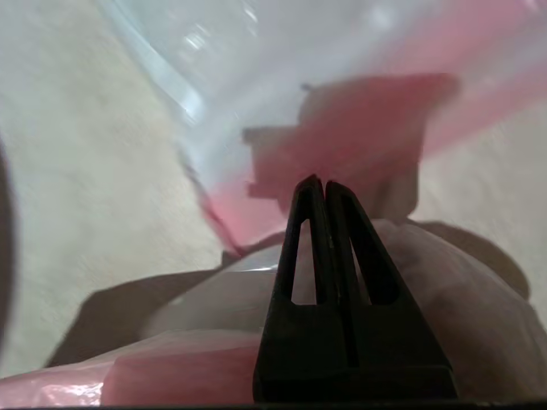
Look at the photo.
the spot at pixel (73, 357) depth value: 7.2 in
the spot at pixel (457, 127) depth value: 6.1 in
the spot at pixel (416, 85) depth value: 6.0 in
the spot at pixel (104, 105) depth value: 6.6 in
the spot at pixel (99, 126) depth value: 6.7 in
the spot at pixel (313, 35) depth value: 6.4 in
